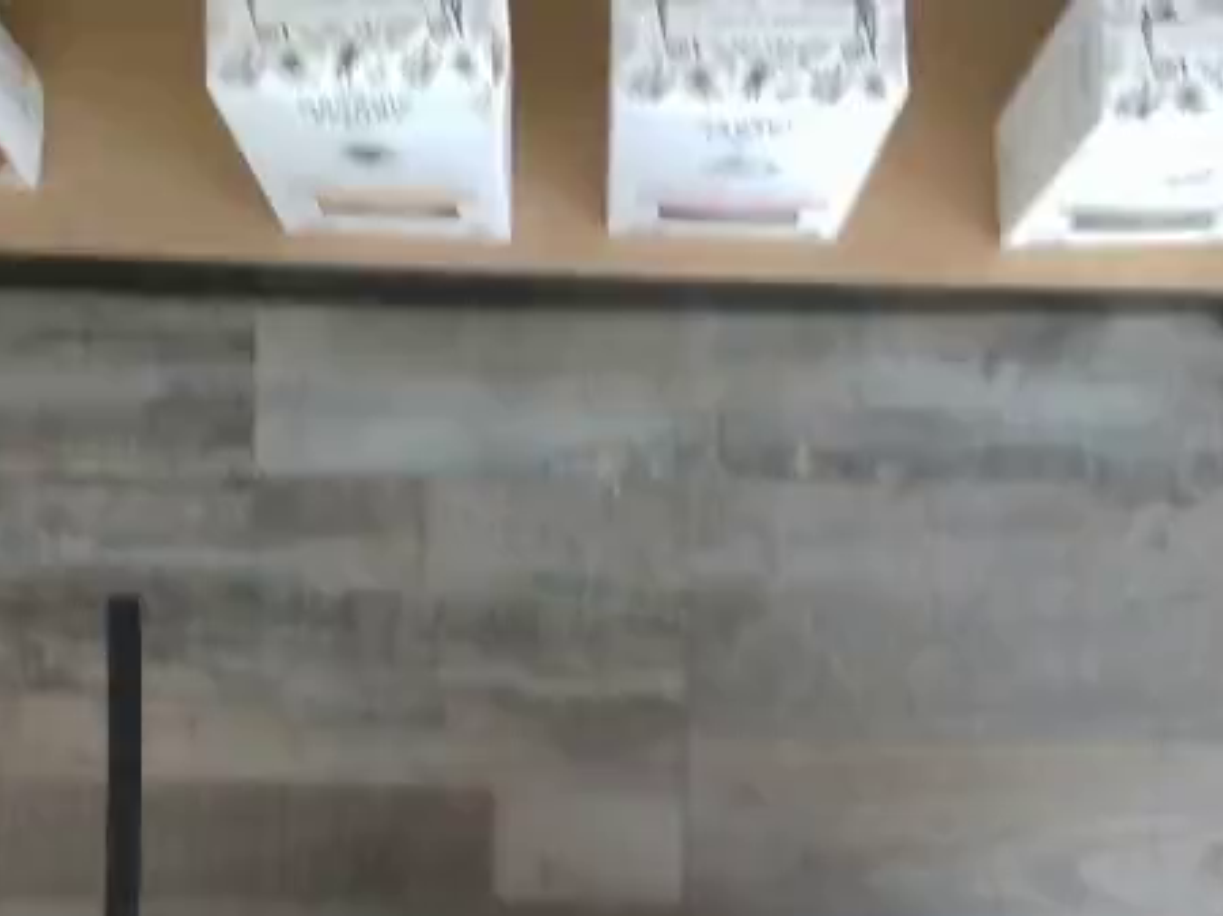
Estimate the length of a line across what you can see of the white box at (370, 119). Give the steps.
Actual size ≈ 12.2 cm
Opposite edges: (226, 119), (509, 119)
Size in pixels = 509 - 226 = 283 px
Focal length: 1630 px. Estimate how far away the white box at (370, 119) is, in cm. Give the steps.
Depth = focal length · actual size / size in pixels = 1630 · 12.2 / 283 = 70.3 cm
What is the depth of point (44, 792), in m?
0.919
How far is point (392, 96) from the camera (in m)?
0.688
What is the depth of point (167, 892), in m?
0.914
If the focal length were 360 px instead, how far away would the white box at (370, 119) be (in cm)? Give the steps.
Depth = focal length · actual size / size in pixels = 360 · 12.2 / 283 = 15.5 cm
